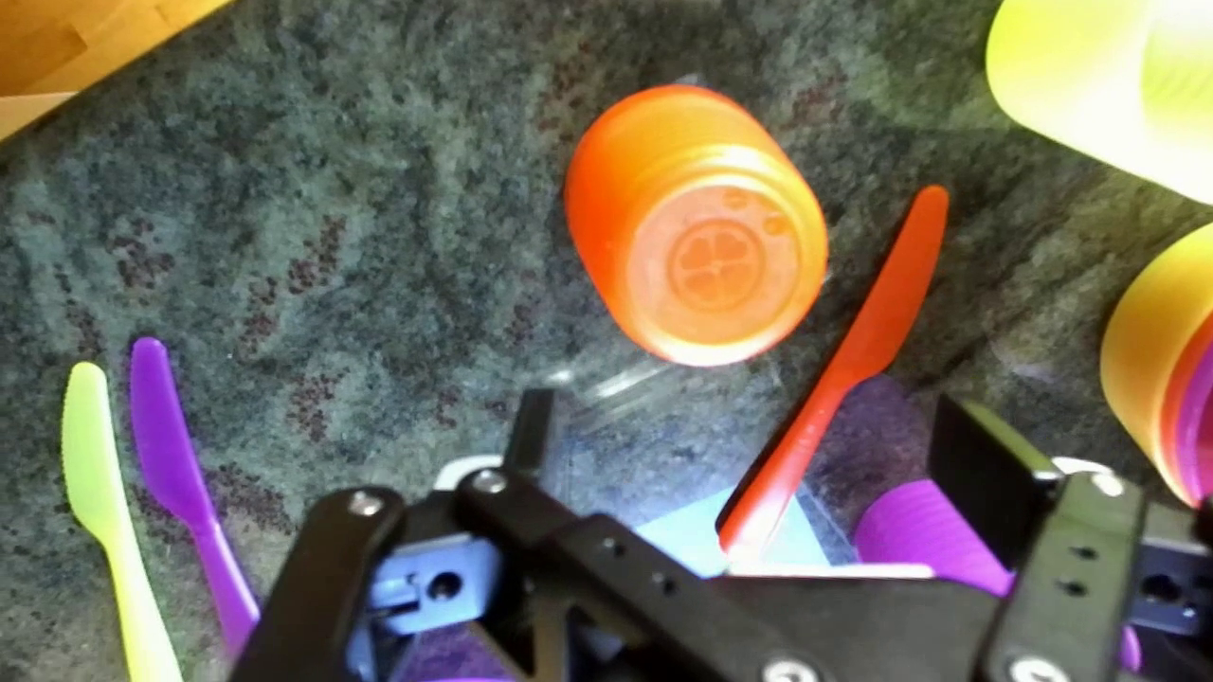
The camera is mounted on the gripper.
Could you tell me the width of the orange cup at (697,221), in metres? 0.055
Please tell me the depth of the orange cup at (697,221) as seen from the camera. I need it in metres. 0.164
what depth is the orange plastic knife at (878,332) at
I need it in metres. 0.271
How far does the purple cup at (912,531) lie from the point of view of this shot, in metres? 0.269
